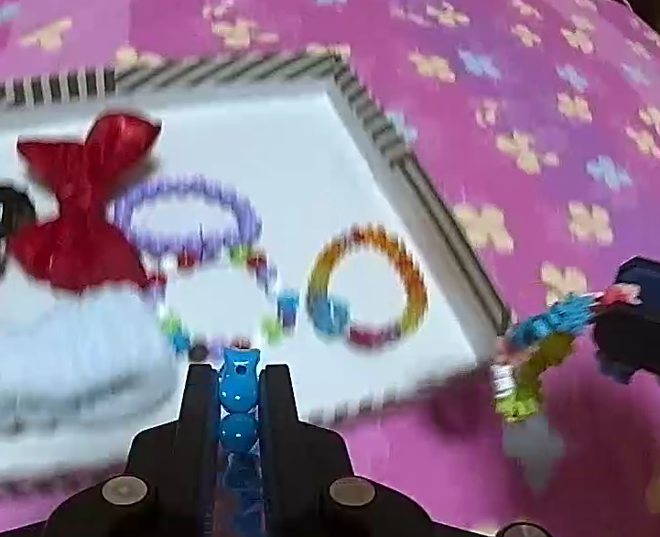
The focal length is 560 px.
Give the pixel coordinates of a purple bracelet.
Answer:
[191, 218]

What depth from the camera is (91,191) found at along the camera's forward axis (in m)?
0.26

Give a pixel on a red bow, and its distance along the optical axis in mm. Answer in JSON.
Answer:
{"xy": [81, 208], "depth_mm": 254}

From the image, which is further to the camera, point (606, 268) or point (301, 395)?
point (606, 268)

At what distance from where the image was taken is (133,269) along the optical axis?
0.808 ft

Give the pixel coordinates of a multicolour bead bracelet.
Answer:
[227,301]

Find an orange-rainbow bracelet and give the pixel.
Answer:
(369, 285)

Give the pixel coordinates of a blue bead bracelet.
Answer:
(241, 410)

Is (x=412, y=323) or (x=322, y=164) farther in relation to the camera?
(x=322, y=164)

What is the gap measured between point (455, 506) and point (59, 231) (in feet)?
0.73

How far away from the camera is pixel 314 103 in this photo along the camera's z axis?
37.0 centimetres

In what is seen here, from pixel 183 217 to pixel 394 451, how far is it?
0.521 feet

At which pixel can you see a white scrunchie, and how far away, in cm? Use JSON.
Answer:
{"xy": [59, 365], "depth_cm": 18.4}

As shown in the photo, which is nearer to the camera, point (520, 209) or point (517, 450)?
point (517, 450)

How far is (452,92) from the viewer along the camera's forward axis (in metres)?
0.42

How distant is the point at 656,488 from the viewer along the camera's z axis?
0.823 feet

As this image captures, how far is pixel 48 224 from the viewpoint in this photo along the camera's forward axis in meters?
0.24

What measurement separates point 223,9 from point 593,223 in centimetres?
33.7

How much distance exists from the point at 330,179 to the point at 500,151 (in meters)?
0.14

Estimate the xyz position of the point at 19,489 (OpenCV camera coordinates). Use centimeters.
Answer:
(-11.0, 8.4, 17.2)

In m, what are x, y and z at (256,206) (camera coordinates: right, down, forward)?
(-0.040, -0.034, 0.303)

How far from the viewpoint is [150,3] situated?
392mm

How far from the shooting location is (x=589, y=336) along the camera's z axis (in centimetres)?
30.2
